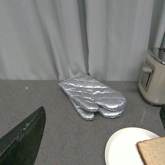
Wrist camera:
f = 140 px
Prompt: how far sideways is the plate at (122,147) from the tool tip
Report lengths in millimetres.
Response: Right by 85 mm

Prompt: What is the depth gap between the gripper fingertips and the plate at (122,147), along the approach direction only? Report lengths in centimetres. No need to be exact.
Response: 16 cm

